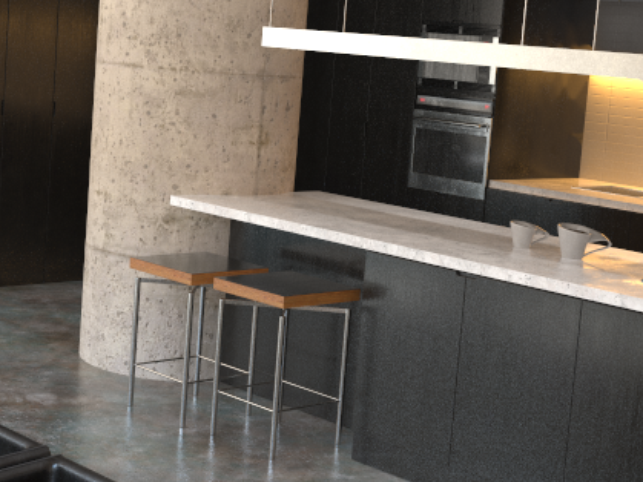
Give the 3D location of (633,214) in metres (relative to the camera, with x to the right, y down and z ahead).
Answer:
(1.82, -0.16, 7.92)

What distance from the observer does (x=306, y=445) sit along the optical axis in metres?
5.94

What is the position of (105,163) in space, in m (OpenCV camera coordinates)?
(-1.09, -0.39, 6.89)

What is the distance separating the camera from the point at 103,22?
6.88m

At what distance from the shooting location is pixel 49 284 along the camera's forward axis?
908 centimetres

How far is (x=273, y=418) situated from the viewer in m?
5.69

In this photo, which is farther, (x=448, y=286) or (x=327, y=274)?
(x=327, y=274)

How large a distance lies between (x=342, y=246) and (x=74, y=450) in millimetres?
1516

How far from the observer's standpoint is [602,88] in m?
9.22

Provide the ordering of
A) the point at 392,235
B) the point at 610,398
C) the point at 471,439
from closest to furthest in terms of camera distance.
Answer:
the point at 610,398
the point at 471,439
the point at 392,235

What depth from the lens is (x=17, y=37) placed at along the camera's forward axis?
866 cm

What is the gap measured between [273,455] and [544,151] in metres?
4.04

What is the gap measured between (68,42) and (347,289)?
386 centimetres

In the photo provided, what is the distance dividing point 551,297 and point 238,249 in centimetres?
218

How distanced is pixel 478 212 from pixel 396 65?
1210 mm

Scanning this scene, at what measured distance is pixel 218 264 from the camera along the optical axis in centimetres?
622

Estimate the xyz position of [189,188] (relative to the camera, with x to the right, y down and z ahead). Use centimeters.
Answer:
(-65, -26, 671)

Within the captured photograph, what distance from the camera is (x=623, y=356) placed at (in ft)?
15.7

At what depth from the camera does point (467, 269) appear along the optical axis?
5.27m

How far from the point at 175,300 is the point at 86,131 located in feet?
8.88

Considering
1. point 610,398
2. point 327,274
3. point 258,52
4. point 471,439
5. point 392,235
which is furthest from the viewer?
point 258,52

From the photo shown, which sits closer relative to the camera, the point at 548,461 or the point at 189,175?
the point at 548,461

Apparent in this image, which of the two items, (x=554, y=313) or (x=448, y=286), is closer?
(x=554, y=313)
